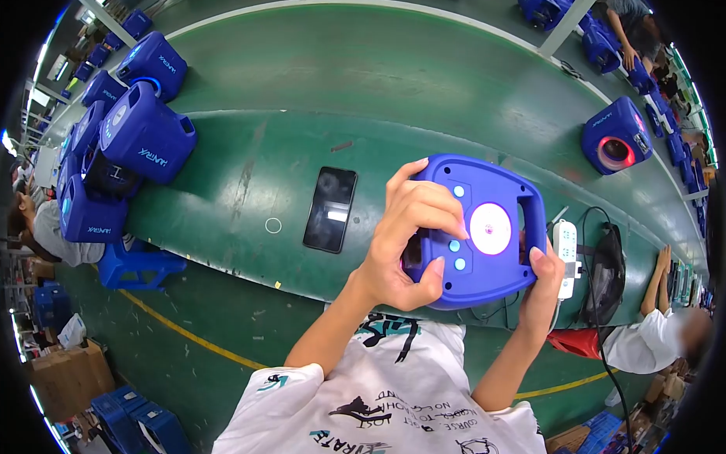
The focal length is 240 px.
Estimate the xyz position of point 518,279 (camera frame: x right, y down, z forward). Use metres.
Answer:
(0.169, 0.056, 0.214)

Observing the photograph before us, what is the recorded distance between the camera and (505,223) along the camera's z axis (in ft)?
0.738

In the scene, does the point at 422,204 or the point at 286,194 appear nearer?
the point at 422,204

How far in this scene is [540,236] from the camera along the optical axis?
222 millimetres

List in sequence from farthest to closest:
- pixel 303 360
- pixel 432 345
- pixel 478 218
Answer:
pixel 432 345 → pixel 303 360 → pixel 478 218

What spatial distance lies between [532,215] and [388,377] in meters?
0.333

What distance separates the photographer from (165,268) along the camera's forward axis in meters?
1.090

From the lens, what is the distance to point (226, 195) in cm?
48.6

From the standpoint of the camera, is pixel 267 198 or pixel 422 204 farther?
pixel 267 198

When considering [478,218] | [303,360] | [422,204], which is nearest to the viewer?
[422,204]

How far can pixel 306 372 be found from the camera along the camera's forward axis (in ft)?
1.020

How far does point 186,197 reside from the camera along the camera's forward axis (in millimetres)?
496

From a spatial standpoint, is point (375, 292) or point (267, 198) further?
point (267, 198)

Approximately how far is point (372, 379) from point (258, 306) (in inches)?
42.75

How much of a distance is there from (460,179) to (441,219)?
6.9 centimetres

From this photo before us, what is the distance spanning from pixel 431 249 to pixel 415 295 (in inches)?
1.75

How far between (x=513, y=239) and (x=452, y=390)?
0.913 ft

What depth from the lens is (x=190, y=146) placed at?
47.8cm

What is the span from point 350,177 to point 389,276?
29.3 centimetres

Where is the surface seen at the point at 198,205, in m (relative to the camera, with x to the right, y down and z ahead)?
(-0.408, -0.058, 0.491)

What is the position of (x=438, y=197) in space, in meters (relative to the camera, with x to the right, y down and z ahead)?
(0.062, -0.025, 0.189)

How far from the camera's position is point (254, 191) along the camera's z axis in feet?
1.593

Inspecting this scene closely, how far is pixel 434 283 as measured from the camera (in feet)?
0.623
